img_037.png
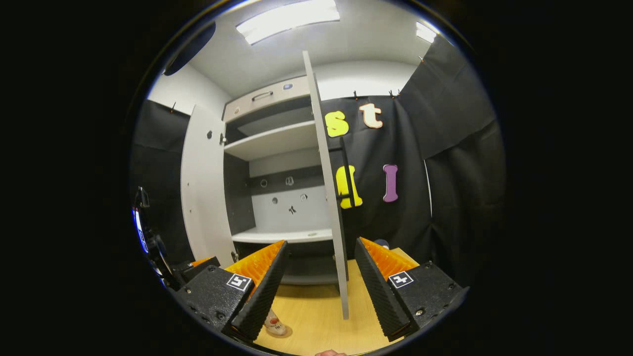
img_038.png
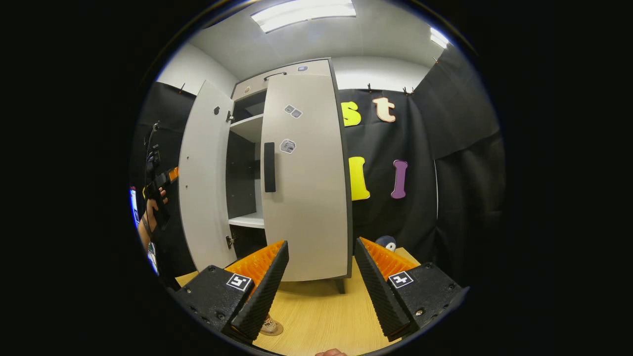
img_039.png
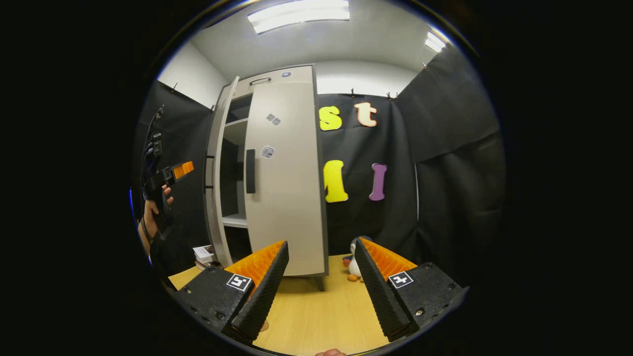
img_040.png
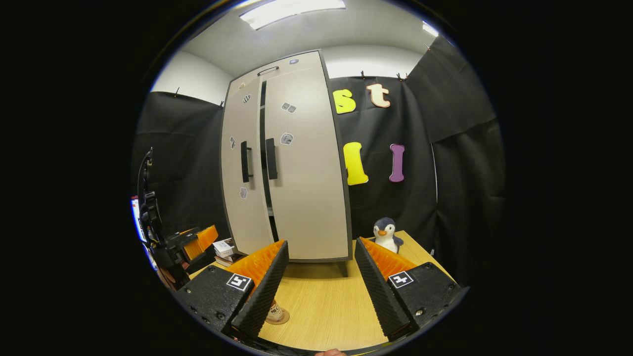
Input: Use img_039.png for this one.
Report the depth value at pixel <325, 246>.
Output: about 411 millimeters
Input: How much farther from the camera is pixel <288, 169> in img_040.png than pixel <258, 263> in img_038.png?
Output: 322 millimeters
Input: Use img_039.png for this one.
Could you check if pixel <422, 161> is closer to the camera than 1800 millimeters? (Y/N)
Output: Y
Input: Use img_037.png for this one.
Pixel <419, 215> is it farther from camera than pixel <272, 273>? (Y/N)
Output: Y
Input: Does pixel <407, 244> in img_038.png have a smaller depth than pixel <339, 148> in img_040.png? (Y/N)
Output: N
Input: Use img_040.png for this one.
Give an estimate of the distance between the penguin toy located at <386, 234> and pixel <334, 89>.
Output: about 1084 millimeters
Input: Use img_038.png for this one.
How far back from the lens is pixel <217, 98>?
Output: about 403 millimeters
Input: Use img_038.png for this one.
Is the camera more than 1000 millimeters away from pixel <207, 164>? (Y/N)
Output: N
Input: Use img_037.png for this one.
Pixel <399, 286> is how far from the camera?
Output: about 58 millimeters
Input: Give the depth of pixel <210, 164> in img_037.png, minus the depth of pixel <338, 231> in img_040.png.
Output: 104 millimeters
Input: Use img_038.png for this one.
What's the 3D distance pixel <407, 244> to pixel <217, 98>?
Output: about 1507 millimeters
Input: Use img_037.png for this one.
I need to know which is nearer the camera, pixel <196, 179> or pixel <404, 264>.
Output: pixel <404, 264>
